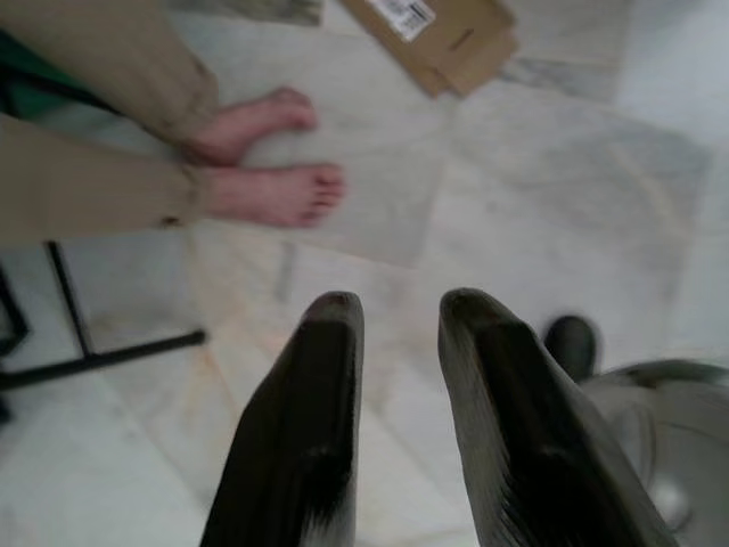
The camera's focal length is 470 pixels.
<question>Which is farther from the spot the photo was taken from, the cardboard box at (444, 39) or pixel (122, 59)?</question>
<answer>The cardboard box at (444, 39)</answer>
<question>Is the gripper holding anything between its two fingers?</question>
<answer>No, the gap between the fingers is empty.</answer>
<question>farther from camera: pixel (62, 427) than pixel (673, 173)? Write 1 for yes and 0 for no.</question>
<answer>1</answer>
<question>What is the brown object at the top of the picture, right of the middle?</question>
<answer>A piece of cardboard packaging</answer>
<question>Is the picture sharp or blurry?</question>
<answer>Blurry overall</answer>
